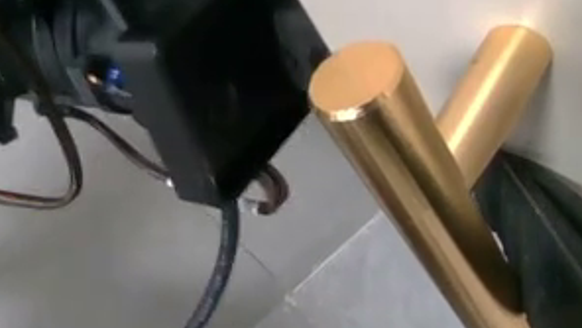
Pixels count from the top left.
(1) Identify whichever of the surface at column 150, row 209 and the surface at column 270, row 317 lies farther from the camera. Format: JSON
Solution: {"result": "surface at column 270, row 317"}
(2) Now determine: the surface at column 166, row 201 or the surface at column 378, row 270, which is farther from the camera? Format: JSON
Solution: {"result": "surface at column 378, row 270"}
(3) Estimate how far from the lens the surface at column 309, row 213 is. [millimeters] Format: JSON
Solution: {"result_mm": 829}
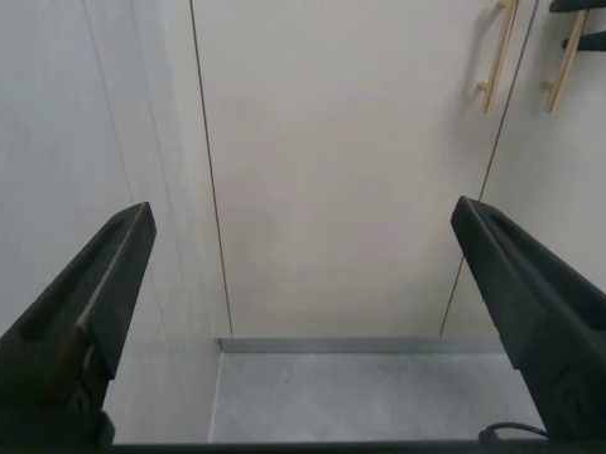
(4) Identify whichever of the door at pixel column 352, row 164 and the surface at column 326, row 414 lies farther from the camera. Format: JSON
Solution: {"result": "surface at column 326, row 414"}
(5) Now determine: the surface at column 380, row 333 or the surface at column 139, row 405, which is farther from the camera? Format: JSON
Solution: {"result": "surface at column 380, row 333"}
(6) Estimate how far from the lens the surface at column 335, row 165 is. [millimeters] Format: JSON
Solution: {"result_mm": 645}
